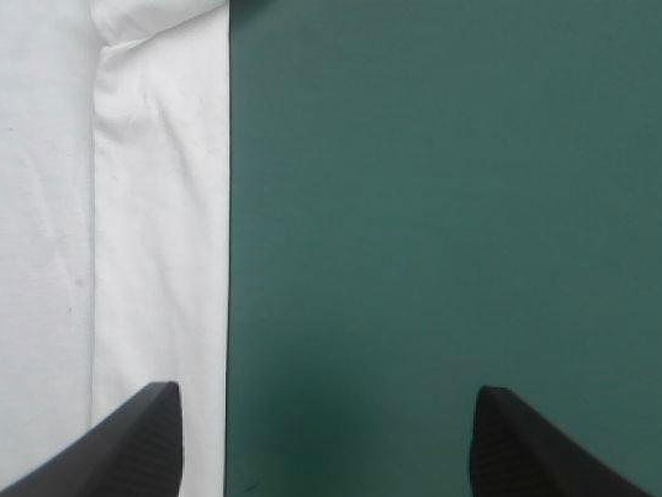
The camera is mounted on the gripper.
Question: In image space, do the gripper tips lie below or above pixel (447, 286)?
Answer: The gripper tips appear below pixel (447, 286) in the shot.

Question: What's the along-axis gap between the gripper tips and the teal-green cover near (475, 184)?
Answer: About 23.1 centimetres.

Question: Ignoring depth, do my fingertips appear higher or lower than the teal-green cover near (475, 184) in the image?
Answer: The fingertips are lower in the image.

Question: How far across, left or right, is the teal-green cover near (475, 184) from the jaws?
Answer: That's 8.3 centimetres right.

